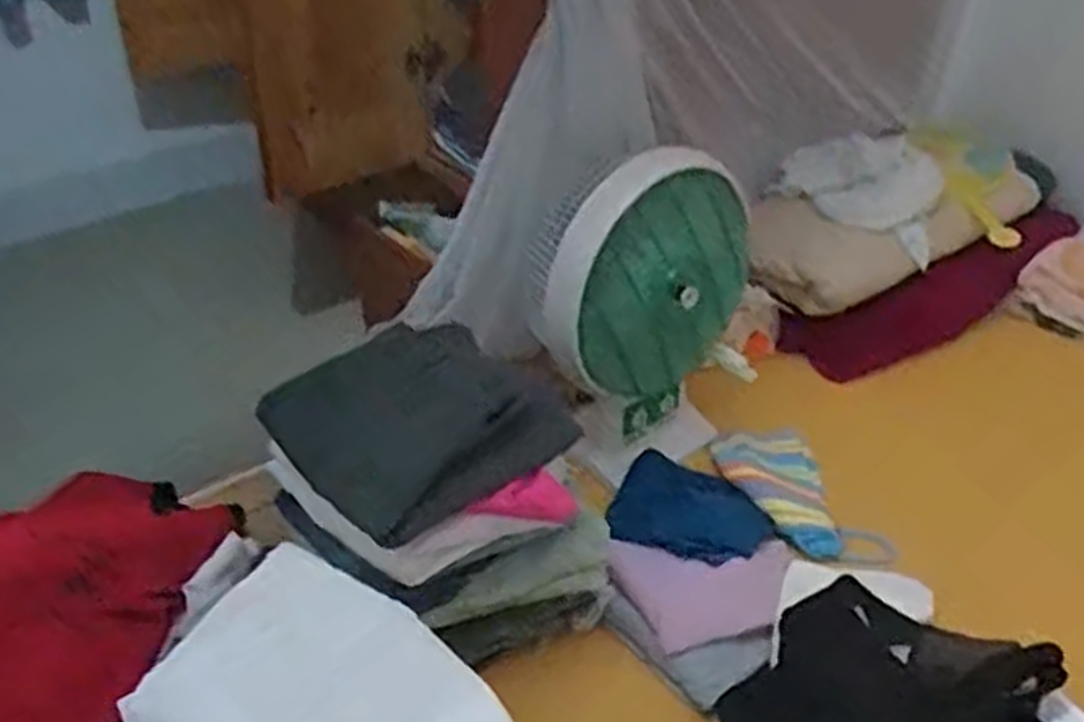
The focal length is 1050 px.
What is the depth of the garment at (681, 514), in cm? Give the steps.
Edges: (626, 472), (777, 536)
True size: about 20.0 cm
Size in the image = sqrt((777 - 626)^2 + (536 - 472)^2) = 164 px
Depth = focal length * true size / size in the image = 1050 * 20.0 / 164 = 128.0 cm
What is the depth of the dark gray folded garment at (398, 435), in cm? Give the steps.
Edges: (318, 495), (537, 372)
True size: about 25.0 cm
Size in the image = sqrt((537 - 318)^2 + (495 - 372)^2) = 251 px
Depth = focal length * true size / size in the image = 1050 * 25.0 / 251 = 104.6 cm
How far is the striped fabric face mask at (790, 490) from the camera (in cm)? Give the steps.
Edges: (740, 432), (875, 566)
True size: about 24.1 cm
Size in the image = sqrt((875 - 740)^2 + (566 - 432)^2) = 190 px
Depth = focal length * true size / size in the image = 1050 * 24.1 / 190 = 133.2 cm
